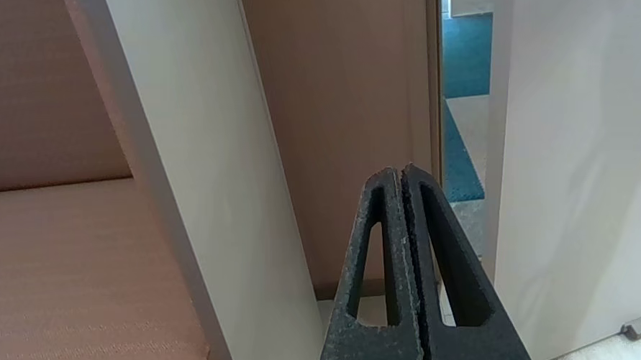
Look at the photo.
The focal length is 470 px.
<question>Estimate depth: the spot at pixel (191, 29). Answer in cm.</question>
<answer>Depth: 50.3 cm.</answer>
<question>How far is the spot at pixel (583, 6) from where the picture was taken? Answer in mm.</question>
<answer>The camera is 513 mm from the spot at pixel (583, 6).</answer>
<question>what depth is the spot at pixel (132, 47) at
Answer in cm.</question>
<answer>Roughly 38.1 cm from the viewpoint.</answer>
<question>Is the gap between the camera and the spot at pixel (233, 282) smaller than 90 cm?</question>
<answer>yes</answer>
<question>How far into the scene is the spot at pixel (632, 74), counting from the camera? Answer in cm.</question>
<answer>57.1 cm, roughly.</answer>
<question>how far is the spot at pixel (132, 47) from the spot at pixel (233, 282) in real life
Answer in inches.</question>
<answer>About 10.4 in.</answer>
